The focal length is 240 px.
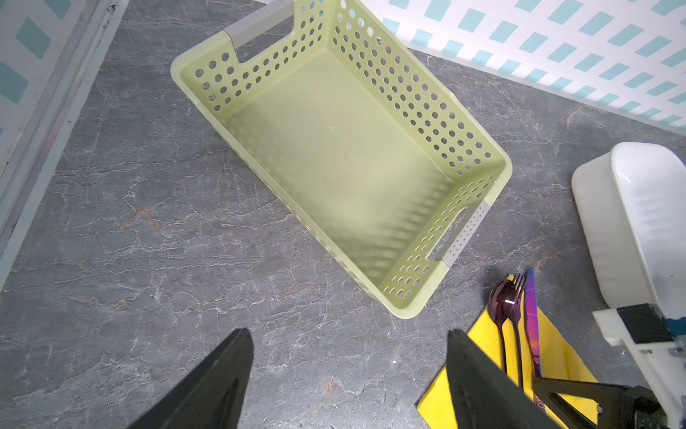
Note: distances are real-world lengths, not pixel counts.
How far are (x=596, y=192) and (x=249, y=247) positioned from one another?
1.595ft

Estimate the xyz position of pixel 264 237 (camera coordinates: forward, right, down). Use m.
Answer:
(0.270, -0.093, 0.032)

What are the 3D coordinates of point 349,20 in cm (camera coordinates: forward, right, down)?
(29.1, 0.3, -21.2)

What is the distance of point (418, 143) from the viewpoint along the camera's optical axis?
13.26 inches

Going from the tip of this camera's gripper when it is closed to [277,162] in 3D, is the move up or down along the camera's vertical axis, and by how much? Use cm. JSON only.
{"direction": "up", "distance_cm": 10.2}

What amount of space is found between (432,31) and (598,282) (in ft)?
1.477

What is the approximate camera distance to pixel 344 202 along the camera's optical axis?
297 mm

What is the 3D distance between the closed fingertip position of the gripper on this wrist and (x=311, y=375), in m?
0.194

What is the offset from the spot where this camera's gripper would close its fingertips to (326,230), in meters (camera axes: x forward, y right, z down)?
(0.190, -0.024, -0.026)

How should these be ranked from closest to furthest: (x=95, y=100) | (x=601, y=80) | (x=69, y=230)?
(x=69, y=230) → (x=95, y=100) → (x=601, y=80)

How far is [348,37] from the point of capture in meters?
0.308

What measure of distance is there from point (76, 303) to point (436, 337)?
368mm

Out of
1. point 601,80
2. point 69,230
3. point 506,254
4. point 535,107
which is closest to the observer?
point 69,230

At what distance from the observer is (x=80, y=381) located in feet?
0.685

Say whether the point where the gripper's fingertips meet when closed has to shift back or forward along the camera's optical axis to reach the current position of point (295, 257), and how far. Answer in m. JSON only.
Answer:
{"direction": "forward", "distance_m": 0.178}

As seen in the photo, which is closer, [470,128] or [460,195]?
[470,128]

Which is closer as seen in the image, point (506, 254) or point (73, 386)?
point (73, 386)

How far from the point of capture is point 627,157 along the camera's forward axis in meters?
0.359

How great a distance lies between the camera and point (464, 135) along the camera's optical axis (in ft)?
0.932

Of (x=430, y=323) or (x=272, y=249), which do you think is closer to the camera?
(x=272, y=249)

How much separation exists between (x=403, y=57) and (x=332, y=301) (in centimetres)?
27.1

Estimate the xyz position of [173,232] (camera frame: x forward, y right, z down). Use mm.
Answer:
(252, -184, 24)

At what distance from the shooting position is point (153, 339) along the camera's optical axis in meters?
0.227

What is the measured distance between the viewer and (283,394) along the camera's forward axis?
23.9 centimetres

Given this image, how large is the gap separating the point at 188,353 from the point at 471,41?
0.571 metres

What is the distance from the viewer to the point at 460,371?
0.083 meters

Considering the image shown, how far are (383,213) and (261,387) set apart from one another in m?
0.217
